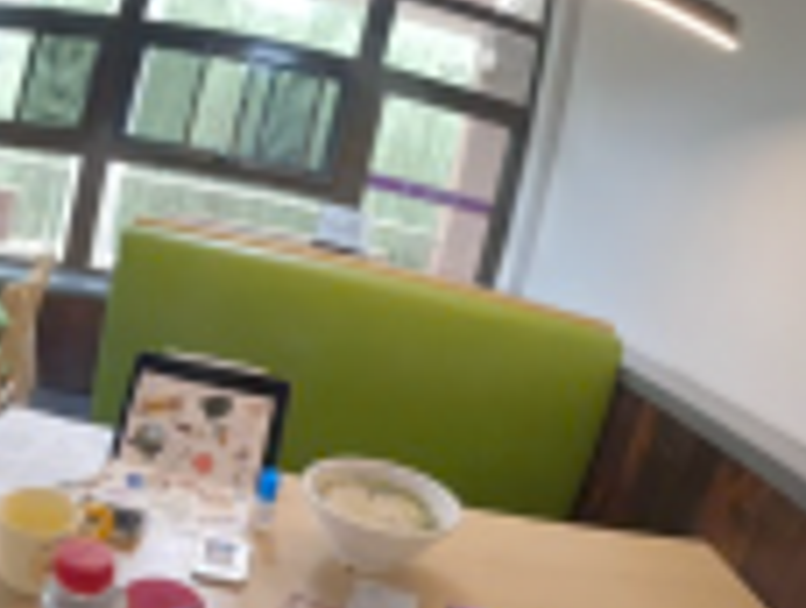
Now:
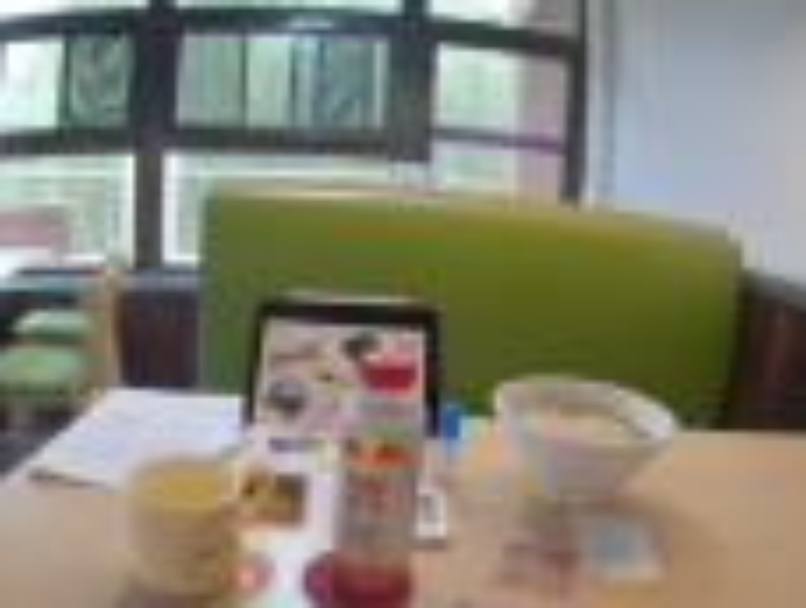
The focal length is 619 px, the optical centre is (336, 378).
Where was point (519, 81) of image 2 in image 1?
[461, 140]
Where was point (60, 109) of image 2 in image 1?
[18, 102]
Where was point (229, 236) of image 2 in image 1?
[139, 274]
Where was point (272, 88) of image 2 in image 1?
[221, 113]
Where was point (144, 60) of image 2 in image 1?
[106, 66]
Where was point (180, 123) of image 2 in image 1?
[128, 134]
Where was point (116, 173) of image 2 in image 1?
[63, 168]
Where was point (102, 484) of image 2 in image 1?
out of view
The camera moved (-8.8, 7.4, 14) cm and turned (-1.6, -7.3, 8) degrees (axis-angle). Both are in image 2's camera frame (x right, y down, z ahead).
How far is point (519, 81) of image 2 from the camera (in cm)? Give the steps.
In image 1: (461, 140)
Lens distortion: too large to triangulate
Depth by eye ≈ 290.4 cm
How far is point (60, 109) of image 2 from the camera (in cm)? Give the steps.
In image 1: (18, 102)
Lens distortion: too large to triangulate
Depth by eye ≈ 280.5 cm
